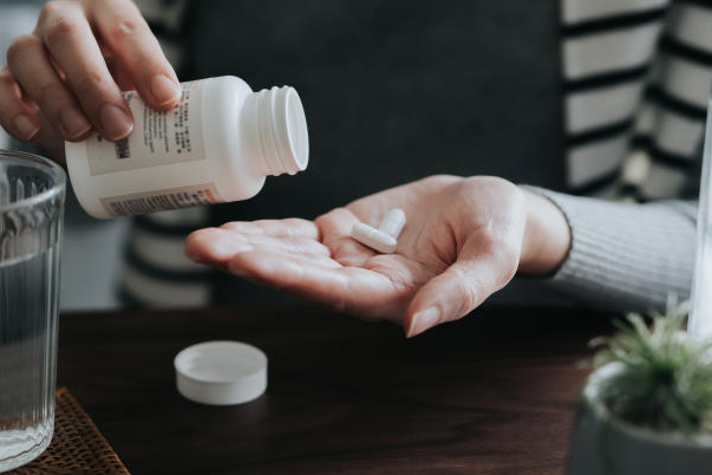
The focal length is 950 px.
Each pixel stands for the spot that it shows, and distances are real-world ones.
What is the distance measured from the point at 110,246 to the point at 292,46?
0.67 meters

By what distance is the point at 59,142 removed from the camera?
29.2 inches

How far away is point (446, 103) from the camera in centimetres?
106

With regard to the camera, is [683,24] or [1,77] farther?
[683,24]

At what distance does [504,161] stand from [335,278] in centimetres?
59

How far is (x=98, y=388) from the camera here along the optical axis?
610 mm

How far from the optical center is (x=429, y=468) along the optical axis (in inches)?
20.8

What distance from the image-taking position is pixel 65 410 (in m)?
0.57

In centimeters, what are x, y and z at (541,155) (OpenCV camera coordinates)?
(21, -9, 109)

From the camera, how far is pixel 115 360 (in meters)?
0.65

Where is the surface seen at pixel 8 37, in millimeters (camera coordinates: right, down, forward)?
(-549, -317, 1453)

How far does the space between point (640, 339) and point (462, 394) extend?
215 millimetres

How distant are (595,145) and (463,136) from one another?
0.47 feet

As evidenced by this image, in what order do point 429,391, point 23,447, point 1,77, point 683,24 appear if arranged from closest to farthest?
point 23,447 < point 429,391 < point 1,77 < point 683,24

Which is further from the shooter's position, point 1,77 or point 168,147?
point 1,77

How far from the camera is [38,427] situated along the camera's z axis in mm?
518

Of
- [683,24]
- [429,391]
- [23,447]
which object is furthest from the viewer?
[683,24]

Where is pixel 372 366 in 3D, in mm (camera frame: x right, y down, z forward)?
(11, 88, 648)

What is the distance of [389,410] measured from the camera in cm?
59

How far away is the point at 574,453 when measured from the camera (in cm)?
41

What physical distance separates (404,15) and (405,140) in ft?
0.45

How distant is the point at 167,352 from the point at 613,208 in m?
0.40

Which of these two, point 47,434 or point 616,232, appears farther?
point 616,232
